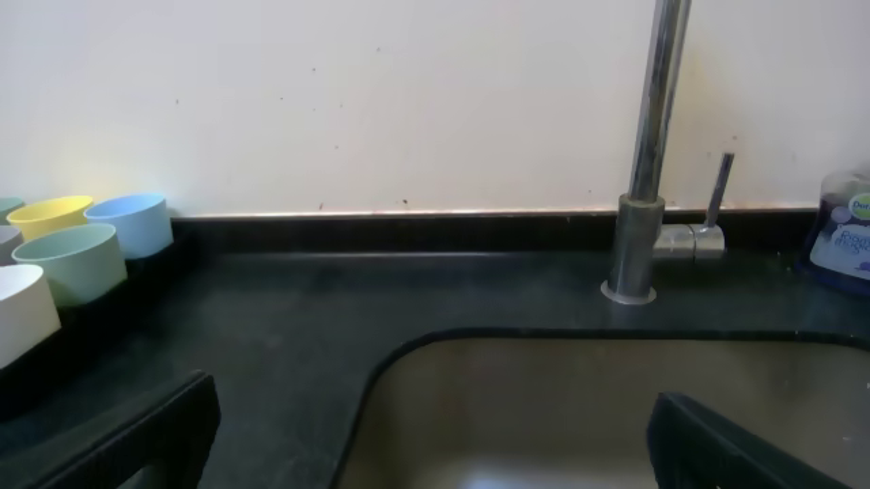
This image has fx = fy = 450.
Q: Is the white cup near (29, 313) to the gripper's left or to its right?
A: left
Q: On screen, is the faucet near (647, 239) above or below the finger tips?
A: above
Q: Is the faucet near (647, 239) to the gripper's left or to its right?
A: right
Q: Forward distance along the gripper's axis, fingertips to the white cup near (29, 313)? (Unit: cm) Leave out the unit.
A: 20
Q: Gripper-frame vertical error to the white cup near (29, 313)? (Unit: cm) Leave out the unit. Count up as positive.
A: -13
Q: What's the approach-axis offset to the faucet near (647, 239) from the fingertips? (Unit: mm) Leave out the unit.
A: 281
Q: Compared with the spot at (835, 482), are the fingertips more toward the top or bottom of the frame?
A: top
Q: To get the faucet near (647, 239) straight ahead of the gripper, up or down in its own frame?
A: down
